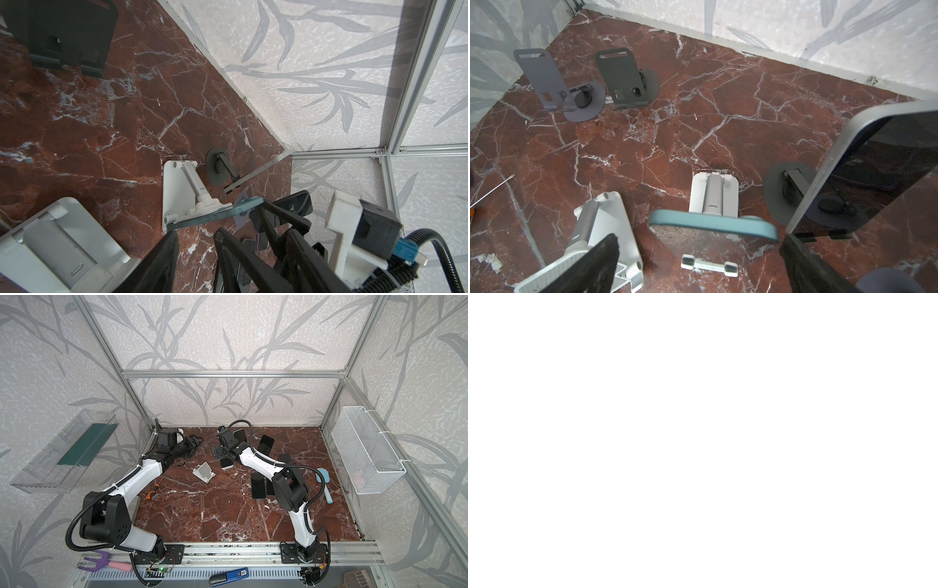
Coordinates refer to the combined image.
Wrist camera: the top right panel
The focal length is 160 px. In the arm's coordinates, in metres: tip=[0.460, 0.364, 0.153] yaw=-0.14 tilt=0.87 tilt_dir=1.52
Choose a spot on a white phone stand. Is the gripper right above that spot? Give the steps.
White phone stand: pixel (713, 198)
Going straight down, the gripper lands at: (699, 242)
Error right in the picture ≈ 0.005 m
Error up in the picture ≈ 0.033 m
Picture right, in the arm's axes = (cos(yaw), sin(yaw)) = (cos(-0.14), sin(-0.14)) = (0.990, -0.140)
Picture up, in the arm's axes = (-sin(yaw), cos(yaw)) = (0.140, 0.990)
Move = error right × picture right + error up × picture up = 0.005 × (0.990, -0.140) + 0.033 × (0.140, 0.990) = (0.010, 0.032) m
Goal = tip + move = (0.460, 0.364) + (0.010, 0.032) = (0.470, 0.396) m
Distance to move = √(0.010² + 0.032²) = 0.034 m
Lined up (within 0.02 m)? 0.034 ≥ 0.02, so no
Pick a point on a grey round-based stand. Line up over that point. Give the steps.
Grey round-based stand: pixel (775, 192)
Going straight down, the gripper lands at: (699, 242)
Error right in the picture ≈ 0.090 m
Error up in the picture ≈ 0.047 m
Picture right, in the arm's axes = (cos(yaw), sin(yaw)) = (cos(-0.14), sin(-0.14)) = (0.990, -0.140)
Picture up, in the arm's axes = (-sin(yaw), cos(yaw)) = (0.140, 0.990)
Move = error right × picture right + error up × picture up = 0.090 × (0.990, -0.140) + 0.047 × (0.140, 0.990) = (0.096, 0.034) m
Goal = tip + move = (0.460, 0.364) + (0.096, 0.034) = (0.556, 0.398) m
Distance to move = √(0.096² + 0.034²) = 0.102 m
Lined up already (within 0.02 m)? 0.102 ≥ 0.02, so no
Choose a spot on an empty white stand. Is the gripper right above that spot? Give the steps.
Empty white stand: pixel (606, 229)
Going straight down, the gripper lands at: (699, 242)
Error right in the picture ≈ -0.142 m
Error up in the picture ≈ 0.002 m
Picture right, in the arm's axes = (cos(yaw), sin(yaw)) = (cos(-0.14), sin(-0.14)) = (0.990, -0.140)
Picture up, in the arm's axes = (-sin(yaw), cos(yaw)) = (0.140, 0.990)
Move = error right × picture right + error up × picture up = -0.142 × (0.990, -0.140) + 0.002 × (0.140, 0.990) = (-0.140, 0.022) m
Goal = tip + move = (0.460, 0.364) + (-0.140, 0.022) = (0.320, 0.386) m
Distance to move = √((-0.140)² + 0.022²) = 0.142 m
Lined up (within 0.02 m)? 0.142 ≥ 0.02, so no
